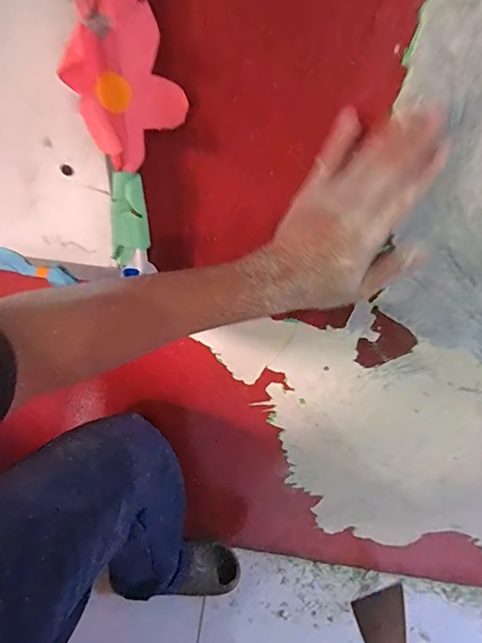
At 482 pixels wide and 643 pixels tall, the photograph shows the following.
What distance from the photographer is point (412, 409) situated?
0.571 metres

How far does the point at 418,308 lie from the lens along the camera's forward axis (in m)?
0.461

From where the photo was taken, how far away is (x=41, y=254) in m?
0.427

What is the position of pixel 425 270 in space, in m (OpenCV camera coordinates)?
(0.167, -0.043, 0.430)

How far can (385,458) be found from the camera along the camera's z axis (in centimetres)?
66.0

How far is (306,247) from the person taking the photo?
366 mm

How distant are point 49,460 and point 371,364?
39.4 centimetres

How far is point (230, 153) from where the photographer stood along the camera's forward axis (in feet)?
1.239

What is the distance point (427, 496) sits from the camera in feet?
2.316

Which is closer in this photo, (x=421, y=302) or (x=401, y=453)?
(x=421, y=302)

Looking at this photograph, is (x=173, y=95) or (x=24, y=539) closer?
(x=173, y=95)

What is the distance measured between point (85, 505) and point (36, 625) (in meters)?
0.125

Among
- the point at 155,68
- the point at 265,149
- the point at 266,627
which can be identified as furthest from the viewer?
the point at 266,627

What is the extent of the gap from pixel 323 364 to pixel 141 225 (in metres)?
0.263

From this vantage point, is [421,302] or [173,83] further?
[421,302]

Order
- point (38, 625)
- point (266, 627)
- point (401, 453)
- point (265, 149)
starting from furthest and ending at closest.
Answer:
point (266, 627) → point (401, 453) → point (38, 625) → point (265, 149)

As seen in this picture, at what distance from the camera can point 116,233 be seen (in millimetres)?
400

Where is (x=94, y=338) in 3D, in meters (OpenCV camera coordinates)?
(-0.113, 0.014, 0.348)

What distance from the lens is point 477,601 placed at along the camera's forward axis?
0.920 metres

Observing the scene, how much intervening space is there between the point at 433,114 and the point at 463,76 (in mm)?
26

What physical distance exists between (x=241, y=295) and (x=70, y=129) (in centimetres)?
17.6

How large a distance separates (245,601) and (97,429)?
565 millimetres

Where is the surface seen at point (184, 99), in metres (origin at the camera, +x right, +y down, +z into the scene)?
(-0.043, -0.159, 0.350)
